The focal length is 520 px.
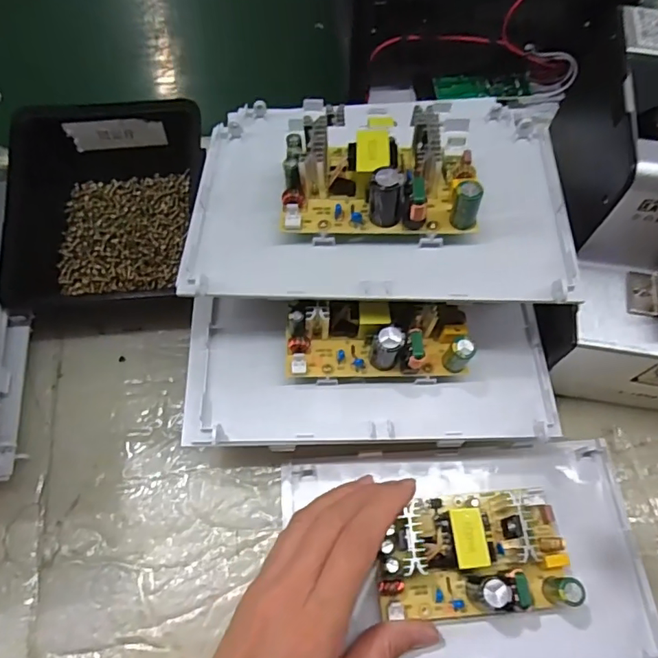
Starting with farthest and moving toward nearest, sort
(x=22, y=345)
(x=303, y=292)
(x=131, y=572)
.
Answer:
(x=22, y=345) → (x=131, y=572) → (x=303, y=292)

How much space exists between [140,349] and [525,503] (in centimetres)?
25.6

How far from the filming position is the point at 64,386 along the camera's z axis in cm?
33.2

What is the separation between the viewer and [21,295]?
325 millimetres

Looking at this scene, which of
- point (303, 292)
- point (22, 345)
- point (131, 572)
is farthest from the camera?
point (22, 345)

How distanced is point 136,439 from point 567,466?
0.262 meters

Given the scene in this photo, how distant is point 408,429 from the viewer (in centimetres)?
28.2

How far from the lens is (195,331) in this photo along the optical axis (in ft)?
0.992

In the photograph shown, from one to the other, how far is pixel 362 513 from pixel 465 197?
0.160 meters

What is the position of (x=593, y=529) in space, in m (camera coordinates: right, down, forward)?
(0.153, 0.116, 0.299)

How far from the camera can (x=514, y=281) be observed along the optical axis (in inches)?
10.17

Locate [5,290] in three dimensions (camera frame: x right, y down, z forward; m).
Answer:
(-0.196, -0.023, 0.314)

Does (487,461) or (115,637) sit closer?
(115,637)

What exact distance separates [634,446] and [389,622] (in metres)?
0.187

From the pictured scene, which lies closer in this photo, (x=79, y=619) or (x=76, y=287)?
(x=79, y=619)

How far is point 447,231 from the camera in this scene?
0.858 ft

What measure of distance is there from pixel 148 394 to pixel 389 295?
0.174 m

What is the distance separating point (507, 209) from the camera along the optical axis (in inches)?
10.97

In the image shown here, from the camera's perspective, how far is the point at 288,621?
0.753 ft

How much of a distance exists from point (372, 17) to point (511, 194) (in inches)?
8.42

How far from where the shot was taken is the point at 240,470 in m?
0.313

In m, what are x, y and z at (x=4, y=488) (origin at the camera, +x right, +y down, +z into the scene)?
(-0.190, 0.093, 0.303)
